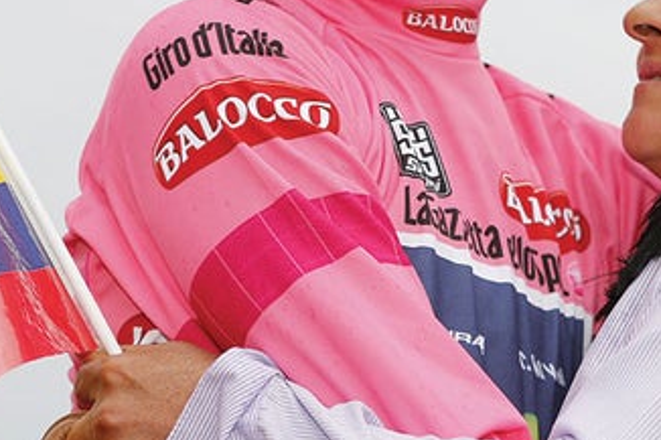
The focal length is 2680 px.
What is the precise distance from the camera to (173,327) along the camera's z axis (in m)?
4.02

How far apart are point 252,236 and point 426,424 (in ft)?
1.30

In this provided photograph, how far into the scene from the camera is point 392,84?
430 centimetres

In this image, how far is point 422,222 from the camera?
159 inches

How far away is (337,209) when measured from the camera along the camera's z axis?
12.5ft

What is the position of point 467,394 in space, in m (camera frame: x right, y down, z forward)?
(0.19, 0.24, 3.64)

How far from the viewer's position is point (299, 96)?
3.94 metres

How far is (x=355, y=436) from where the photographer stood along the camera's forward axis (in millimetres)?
3499

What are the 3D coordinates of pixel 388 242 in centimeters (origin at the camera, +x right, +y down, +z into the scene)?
(8, 3, 381)

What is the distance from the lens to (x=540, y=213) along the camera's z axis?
4.30 meters

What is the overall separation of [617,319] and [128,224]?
2.64ft

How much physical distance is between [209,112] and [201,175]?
0.34ft

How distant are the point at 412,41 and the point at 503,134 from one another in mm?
218

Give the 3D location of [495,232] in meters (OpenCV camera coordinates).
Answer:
(0.26, 0.02, 4.15)

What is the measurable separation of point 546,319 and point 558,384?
10cm

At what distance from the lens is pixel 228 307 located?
3801mm

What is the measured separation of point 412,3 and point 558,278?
1.80 feet

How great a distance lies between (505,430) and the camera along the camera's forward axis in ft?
11.9
